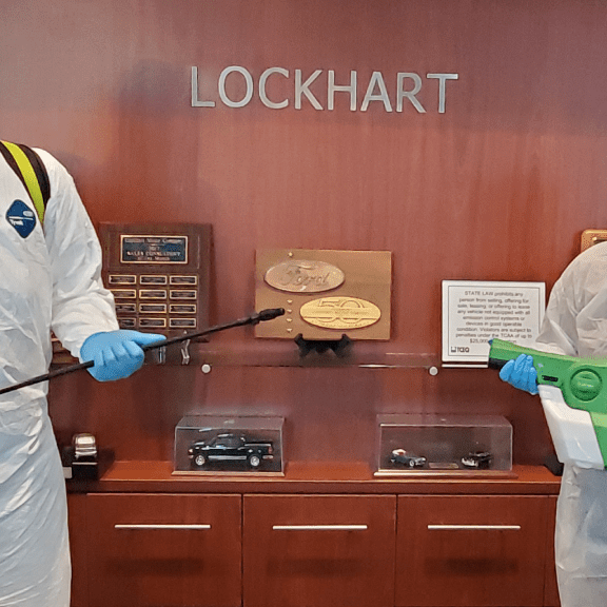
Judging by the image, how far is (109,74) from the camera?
6.77 ft

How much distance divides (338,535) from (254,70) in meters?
1.35

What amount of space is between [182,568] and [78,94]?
138 centimetres

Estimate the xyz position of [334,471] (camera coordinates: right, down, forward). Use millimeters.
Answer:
(90, 492, 2114)

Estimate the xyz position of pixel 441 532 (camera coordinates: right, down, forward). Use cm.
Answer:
(38, 63, 200)

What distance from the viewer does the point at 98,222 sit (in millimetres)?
2119

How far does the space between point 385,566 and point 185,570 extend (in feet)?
1.80

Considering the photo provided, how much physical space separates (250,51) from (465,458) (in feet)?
4.39

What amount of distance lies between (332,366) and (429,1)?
1101 mm

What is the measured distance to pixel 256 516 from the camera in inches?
77.1

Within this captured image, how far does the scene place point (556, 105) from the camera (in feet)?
7.16

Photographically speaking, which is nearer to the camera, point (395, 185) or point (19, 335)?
point (19, 335)

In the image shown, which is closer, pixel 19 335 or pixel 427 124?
pixel 19 335

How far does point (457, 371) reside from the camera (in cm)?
224

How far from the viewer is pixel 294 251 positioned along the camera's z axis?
7.02 ft

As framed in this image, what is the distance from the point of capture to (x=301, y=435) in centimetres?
224

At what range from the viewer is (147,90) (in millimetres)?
2079

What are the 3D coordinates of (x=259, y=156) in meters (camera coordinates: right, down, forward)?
(-0.13, -0.44, 2.13)

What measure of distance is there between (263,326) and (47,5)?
1112mm

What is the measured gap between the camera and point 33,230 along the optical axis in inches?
53.3
